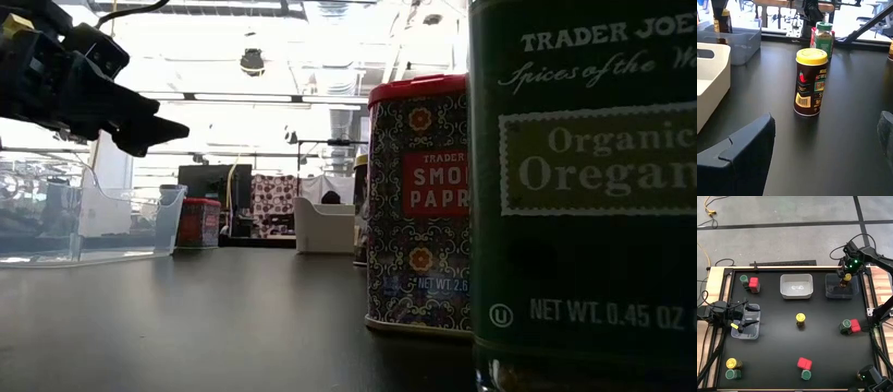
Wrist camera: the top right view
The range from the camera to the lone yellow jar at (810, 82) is 327 mm.
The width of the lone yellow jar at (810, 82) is 49 mm.
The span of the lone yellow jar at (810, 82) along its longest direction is 122 mm.
